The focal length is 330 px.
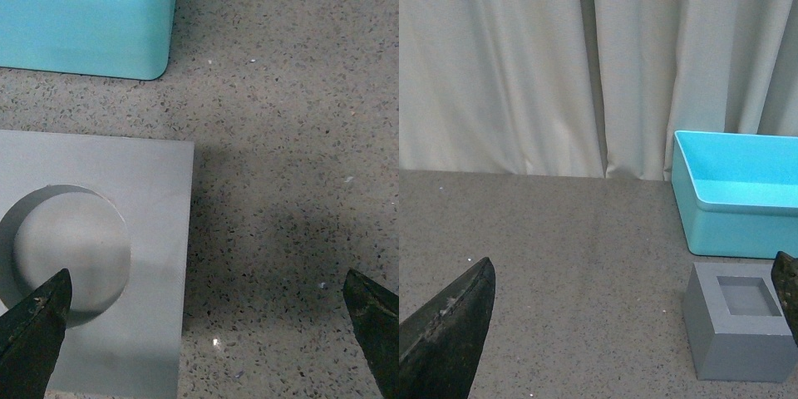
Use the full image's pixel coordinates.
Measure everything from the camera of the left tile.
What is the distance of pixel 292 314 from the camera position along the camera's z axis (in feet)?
0.62

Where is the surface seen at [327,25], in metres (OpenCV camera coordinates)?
(0.083, -0.114, 0.222)

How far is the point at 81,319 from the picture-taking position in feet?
0.36

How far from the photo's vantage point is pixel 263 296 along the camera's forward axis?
18.9 centimetres

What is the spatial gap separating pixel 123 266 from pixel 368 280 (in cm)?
7.8

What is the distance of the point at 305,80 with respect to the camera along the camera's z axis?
214mm

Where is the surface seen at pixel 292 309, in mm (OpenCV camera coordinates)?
(52, 62, 189)

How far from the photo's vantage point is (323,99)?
0.698 ft

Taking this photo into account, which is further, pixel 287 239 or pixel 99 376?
pixel 287 239

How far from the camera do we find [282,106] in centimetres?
21.0

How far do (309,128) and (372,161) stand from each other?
43 millimetres

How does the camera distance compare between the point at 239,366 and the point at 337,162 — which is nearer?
the point at 239,366

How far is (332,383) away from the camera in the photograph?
0.18m

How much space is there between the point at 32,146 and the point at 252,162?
0.13m

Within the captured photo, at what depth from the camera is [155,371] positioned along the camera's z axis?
105 millimetres

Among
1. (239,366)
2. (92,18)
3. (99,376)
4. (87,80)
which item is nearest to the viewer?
(99,376)

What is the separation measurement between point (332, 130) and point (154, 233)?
146mm

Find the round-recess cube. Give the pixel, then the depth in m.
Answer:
[90,241], 0.121 m
